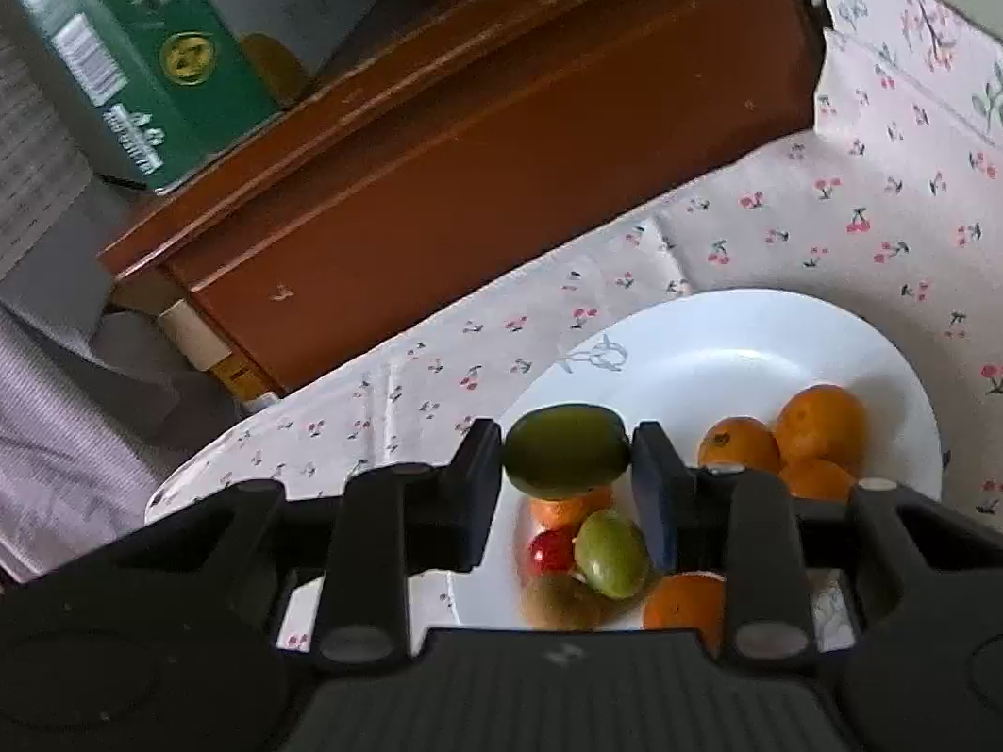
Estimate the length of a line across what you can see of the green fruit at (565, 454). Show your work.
True span ≈ 1.9 cm
Opposite edges: (553, 405), (575, 495)
Apparent span = √((575 − 553)² + (495 − 405)²) = 93 px
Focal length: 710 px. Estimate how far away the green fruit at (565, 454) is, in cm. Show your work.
Depth = focal length × true span / apparent span = 710 × 1.9 / 93 = 14.5 cm
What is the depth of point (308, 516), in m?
0.087
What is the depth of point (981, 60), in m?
0.235
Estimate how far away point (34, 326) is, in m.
0.511
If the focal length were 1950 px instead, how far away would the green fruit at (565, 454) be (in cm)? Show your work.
Depth = focal length × true span / apparent span = 1950 × 1.9 / 93 = 39.8 cm
